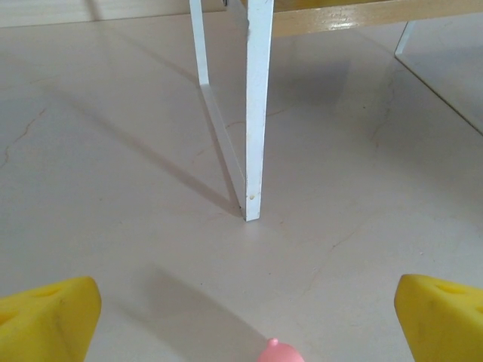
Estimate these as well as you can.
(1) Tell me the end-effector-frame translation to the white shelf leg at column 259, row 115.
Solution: It's 0.007m right, 0.033m up and 0.095m forward in the gripper's frame.
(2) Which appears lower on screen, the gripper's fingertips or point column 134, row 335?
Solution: Point column 134, row 335 is lower in the photo.
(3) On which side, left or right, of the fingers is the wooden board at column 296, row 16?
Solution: Right, I think.
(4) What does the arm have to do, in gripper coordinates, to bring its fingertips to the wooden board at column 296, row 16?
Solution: Using the gripper's own axes, the move from the fingertips to the wooden board at column 296, row 16 is 0.022m right, 0.081m up and 0.083m forward.
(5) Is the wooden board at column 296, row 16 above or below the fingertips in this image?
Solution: The wooden board at column 296, row 16 appears above the fingertips in the image.
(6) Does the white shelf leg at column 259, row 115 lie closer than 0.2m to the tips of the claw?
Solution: yes
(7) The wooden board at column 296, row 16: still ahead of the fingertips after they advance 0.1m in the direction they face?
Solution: no
